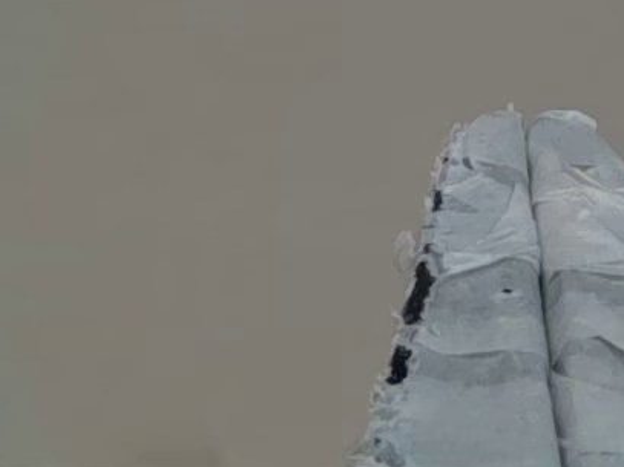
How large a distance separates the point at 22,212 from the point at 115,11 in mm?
71

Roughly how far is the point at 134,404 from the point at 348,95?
98mm

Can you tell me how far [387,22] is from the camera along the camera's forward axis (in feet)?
0.920

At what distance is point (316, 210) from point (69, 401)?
7.2cm

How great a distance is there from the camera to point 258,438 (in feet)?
0.720

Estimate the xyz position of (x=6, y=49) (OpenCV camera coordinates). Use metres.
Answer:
(-0.086, -0.053, 0.298)

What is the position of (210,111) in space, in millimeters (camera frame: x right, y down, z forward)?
(-26, -33, 274)

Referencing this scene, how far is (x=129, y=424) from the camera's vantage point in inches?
8.95

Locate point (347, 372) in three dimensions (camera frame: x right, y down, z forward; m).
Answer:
(0.009, 0.031, 0.224)

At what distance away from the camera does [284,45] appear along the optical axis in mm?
282

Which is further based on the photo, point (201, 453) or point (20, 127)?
point (20, 127)

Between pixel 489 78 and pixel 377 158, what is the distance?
0.127 ft

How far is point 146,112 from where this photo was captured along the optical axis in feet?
0.908

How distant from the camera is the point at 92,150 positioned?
0.893 feet

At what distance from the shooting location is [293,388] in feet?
0.736

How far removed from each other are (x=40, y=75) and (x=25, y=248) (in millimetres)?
58

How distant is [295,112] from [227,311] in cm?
6.0

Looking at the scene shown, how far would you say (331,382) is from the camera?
0.733 feet

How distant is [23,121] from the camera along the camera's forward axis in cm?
28.3
